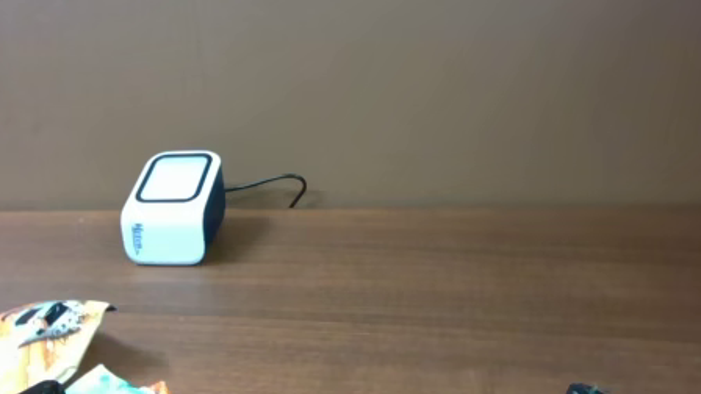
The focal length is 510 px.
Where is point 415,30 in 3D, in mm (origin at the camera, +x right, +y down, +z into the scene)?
(69, -179, 562)

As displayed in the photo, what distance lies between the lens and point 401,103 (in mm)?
593

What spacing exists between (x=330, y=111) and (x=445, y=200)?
0.177 m

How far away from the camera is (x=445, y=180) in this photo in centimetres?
62.4

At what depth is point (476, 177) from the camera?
2.030 ft

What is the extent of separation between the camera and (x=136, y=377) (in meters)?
0.362

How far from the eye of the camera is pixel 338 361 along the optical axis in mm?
373

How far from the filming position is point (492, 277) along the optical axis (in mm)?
476

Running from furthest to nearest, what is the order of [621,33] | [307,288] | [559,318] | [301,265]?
[621,33] → [301,265] → [307,288] → [559,318]

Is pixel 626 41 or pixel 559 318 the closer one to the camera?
pixel 559 318

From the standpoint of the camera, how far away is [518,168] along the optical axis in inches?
24.05

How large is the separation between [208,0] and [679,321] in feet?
1.786

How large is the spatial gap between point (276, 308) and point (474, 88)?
12.99 inches

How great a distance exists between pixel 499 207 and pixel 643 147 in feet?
0.545

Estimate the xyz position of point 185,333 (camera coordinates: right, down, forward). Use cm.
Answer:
(-13.7, 11.4, 40.9)

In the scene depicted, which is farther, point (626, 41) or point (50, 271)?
point (626, 41)

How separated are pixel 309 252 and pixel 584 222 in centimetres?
30.3

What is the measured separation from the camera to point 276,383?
353 mm

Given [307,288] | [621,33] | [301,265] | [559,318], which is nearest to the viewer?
[559,318]

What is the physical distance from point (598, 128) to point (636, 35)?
3.95 inches

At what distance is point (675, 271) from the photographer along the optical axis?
47.6 centimetres

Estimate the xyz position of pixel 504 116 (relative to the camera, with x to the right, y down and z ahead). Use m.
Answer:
(0.172, -0.090, 0.590)

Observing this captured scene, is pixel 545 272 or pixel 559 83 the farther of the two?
pixel 559 83
